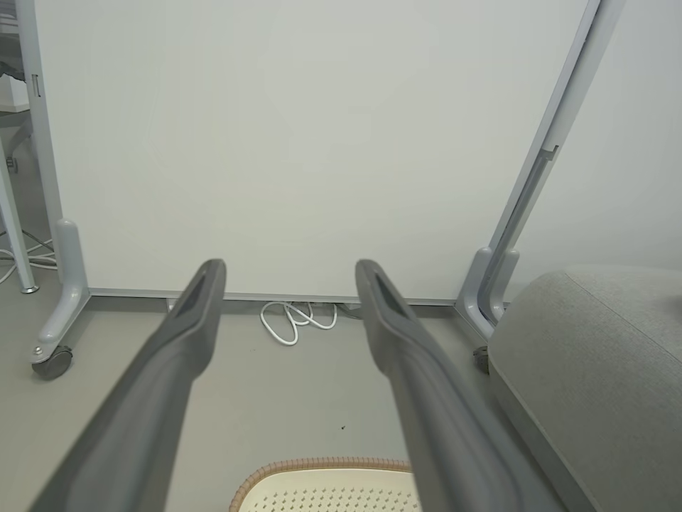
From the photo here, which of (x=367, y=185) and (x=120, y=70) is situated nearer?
(x=120, y=70)

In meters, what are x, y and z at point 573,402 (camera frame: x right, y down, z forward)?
(0.339, 0.214, 0.540)

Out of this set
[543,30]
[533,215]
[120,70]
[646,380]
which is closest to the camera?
[646,380]

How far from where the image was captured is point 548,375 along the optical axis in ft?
1.939

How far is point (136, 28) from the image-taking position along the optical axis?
0.512 metres

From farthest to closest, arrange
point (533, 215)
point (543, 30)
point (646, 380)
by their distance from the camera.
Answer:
point (533, 215) → point (543, 30) → point (646, 380)

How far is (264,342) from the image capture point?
0.805 meters

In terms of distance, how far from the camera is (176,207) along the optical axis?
0.676 m

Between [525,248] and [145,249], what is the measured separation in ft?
3.035

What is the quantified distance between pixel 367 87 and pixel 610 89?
0.525m

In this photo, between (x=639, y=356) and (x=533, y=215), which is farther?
(x=533, y=215)

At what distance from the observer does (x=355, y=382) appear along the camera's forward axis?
0.758 m

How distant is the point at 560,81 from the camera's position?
72.9cm

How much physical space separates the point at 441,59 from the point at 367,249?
41.4 centimetres

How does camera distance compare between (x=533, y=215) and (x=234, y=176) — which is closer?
(x=234, y=176)

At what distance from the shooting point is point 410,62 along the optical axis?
0.643 m

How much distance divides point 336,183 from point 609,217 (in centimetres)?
72.5

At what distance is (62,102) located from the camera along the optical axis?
536 mm

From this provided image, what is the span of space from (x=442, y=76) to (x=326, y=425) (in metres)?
0.695

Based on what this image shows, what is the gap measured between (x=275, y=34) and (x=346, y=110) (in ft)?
0.600

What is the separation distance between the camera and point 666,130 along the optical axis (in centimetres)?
83.1

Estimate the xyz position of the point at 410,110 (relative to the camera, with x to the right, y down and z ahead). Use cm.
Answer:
(13.7, -28.6, 68.8)

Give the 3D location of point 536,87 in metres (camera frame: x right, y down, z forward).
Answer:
(0.392, -0.341, 0.722)
